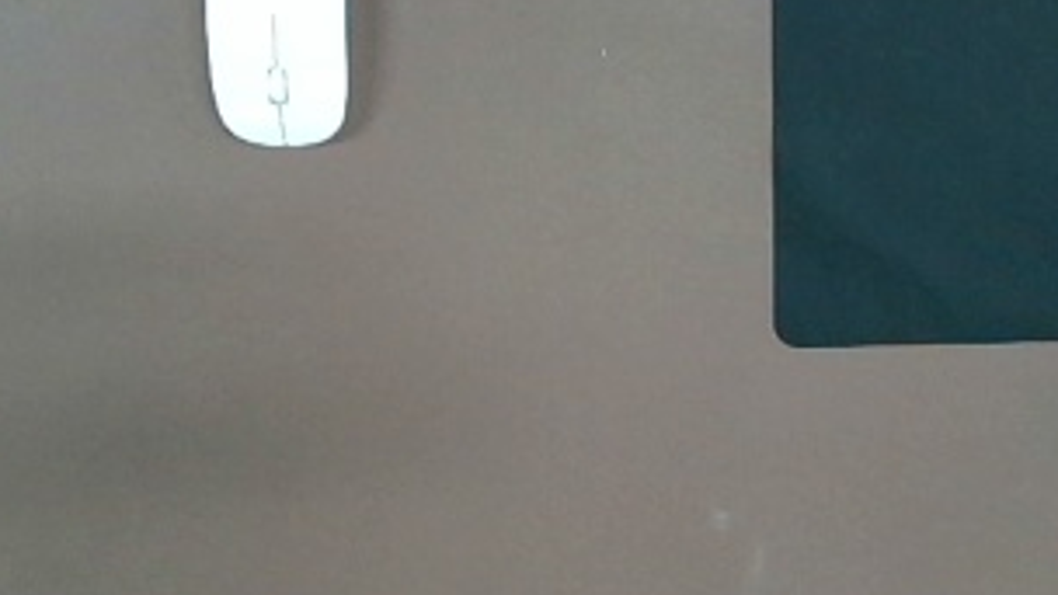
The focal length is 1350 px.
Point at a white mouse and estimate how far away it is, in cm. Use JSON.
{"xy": [276, 19], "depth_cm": 56.4}
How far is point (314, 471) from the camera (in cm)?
60.1
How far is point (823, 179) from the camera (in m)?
0.583
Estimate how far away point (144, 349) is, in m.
0.594
